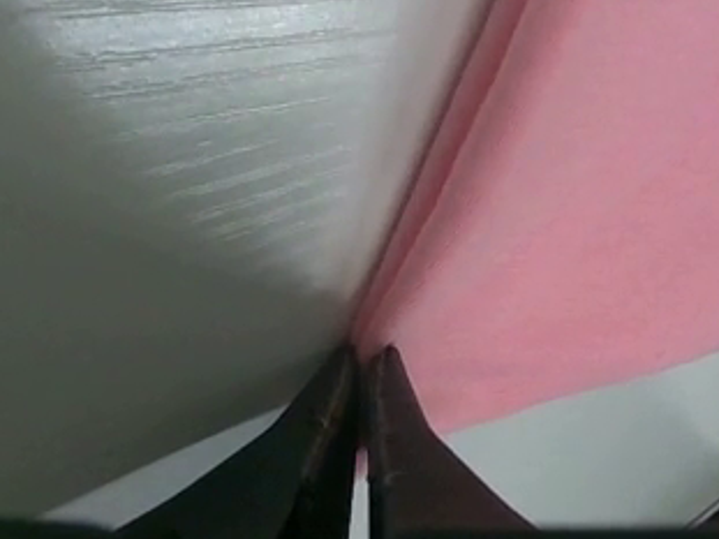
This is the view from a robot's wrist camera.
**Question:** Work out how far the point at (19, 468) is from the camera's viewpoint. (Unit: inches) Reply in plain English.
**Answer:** Looking through the camera, the point at (19, 468) is about 4.4 inches away.

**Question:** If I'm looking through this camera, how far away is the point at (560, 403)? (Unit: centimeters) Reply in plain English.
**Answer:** The estimated depth of the point at (560, 403) from the camera is 22.7 centimeters.

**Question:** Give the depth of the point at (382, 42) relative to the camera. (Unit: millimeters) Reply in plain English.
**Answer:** Relative to the camera, the point at (382, 42) sits at a depth of 107 millimeters.

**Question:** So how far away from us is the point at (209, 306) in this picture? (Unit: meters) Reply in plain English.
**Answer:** Measured from the camera, the point at (209, 306) is 0.116 meters away.

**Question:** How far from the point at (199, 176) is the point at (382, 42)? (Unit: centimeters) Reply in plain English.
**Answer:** The estimated distance from the point at (199, 176) to the point at (382, 42) is 2.7 centimeters.

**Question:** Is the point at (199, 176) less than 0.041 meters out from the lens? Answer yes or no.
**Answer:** No

